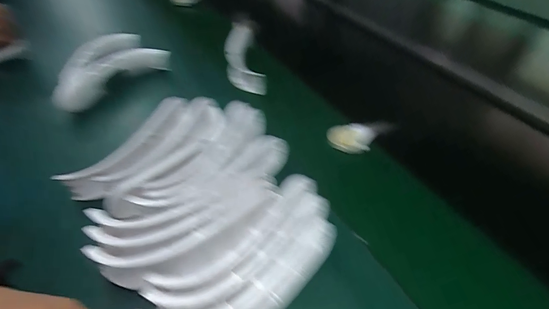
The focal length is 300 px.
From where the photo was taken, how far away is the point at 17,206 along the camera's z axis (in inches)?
21.86

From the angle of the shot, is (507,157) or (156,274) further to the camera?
(507,157)

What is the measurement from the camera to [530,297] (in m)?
0.341

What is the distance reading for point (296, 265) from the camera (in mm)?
283

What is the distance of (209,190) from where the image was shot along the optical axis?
0.341 metres

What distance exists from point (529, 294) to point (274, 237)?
30.3 cm

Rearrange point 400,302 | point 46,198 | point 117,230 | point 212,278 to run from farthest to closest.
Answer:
point 46,198
point 400,302
point 117,230
point 212,278

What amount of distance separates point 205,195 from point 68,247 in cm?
43.6

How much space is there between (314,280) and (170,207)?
0.673ft

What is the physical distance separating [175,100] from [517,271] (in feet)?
1.647

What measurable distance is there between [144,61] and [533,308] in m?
0.712

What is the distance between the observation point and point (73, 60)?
0.554 meters

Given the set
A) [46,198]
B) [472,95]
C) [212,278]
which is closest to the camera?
[212,278]

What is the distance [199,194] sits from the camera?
33.7 centimetres

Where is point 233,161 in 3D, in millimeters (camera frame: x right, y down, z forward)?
(-50, 9, 367)

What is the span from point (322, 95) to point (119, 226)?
1.632 ft

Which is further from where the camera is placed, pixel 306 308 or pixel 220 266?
pixel 306 308

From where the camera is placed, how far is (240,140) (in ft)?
1.288

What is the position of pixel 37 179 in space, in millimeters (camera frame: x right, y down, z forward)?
(-423, 44, 539)

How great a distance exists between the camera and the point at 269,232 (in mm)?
303

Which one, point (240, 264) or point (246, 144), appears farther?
point (246, 144)

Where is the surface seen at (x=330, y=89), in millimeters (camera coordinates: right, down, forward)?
(127, -147, 681)

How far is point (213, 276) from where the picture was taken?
10.75 inches
